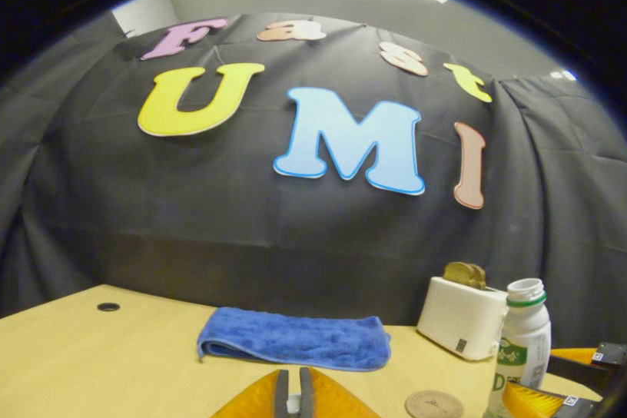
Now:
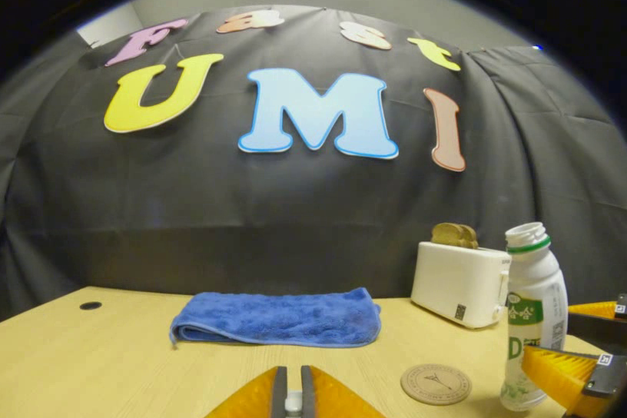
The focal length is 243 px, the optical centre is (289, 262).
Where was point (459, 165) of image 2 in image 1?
[478, 203]
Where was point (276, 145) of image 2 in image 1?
[310, 171]
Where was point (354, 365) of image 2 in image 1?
[364, 386]
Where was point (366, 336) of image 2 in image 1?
[376, 362]
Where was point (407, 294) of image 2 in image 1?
[414, 323]
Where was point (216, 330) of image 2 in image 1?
[241, 347]
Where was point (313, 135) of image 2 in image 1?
[346, 164]
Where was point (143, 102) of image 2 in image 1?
[180, 106]
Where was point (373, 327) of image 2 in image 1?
[383, 355]
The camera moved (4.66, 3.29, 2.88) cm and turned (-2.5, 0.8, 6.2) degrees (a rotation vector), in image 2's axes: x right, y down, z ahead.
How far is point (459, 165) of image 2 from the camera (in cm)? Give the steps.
In image 1: (478, 203)
Lens distortion: too large to triangulate
Depth ≈ 54.8 cm
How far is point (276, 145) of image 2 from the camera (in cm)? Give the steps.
In image 1: (310, 171)
Lens distortion: too large to triangulate
Depth ≈ 53.1 cm
